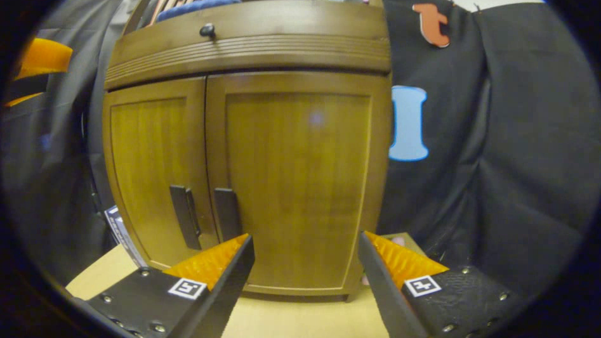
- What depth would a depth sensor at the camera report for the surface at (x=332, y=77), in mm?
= 248
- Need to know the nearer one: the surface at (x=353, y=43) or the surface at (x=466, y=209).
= surface at (x=353, y=43)
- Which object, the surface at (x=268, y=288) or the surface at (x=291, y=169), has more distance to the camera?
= surface at (x=268, y=288)
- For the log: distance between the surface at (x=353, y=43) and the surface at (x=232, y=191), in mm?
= 302
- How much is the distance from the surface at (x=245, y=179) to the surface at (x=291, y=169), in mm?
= 71
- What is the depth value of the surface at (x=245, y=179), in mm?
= 297
